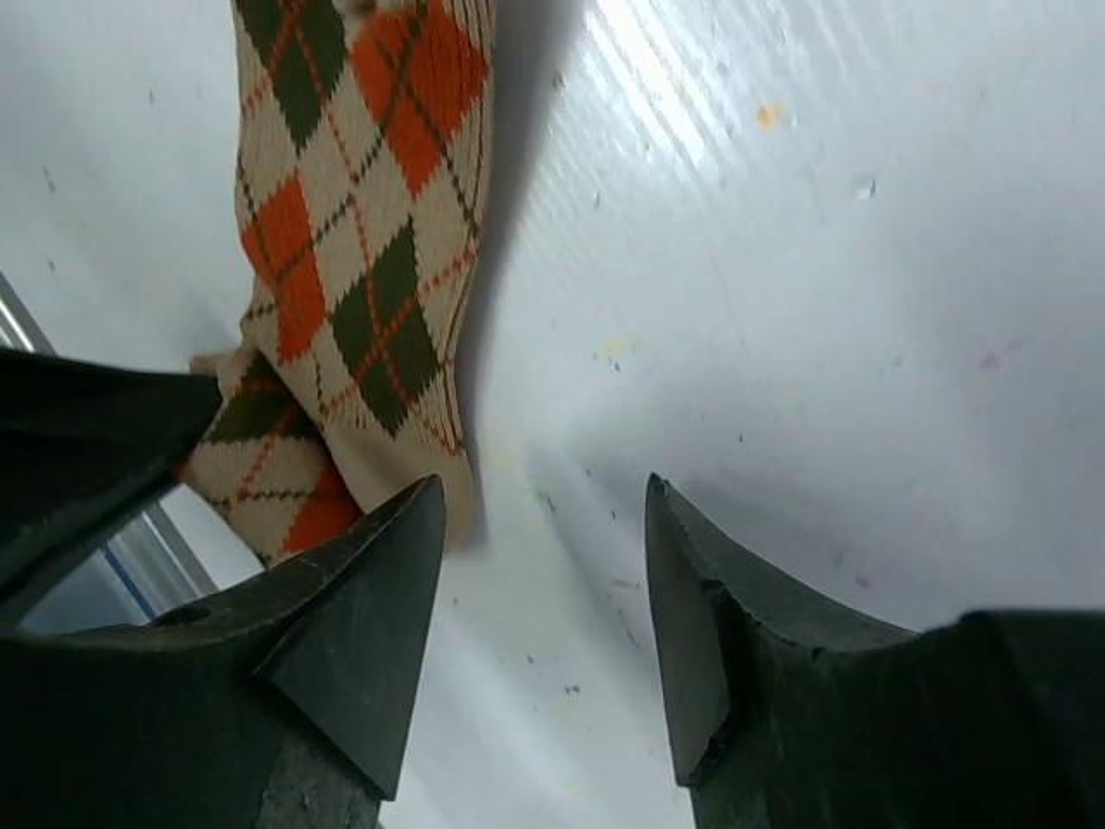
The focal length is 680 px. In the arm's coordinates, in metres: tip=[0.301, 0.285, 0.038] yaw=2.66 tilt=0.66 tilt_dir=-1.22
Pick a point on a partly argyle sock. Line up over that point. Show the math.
Partly argyle sock: at (366, 107)
Where the gripper would land: (597, 447)
Gap right in the picture ≈ -0.050 m
Gap up in the picture ≈ 0.076 m
Picture right, in the arm's axes = (cos(yaw), sin(yaw)) = (cos(2.66), sin(2.66)) = (-0.886, 0.463)
Picture up, in the arm's axes = (-sin(yaw), cos(yaw)) = (-0.463, -0.886)
Move = gap right × picture right + gap up × picture up = -0.050 × (-0.886, 0.463) + 0.076 × (-0.463, -0.886) = (0.009, -0.090) m
New position = tip + move = (0.301, 0.285) + (0.009, -0.090) = (0.310, 0.195) m
Distance to move = √(0.009² + (-0.090)²) = 0.090 m
Lined up to begin with (within 0.02 m)? 0.090 ≥ 0.02, so no
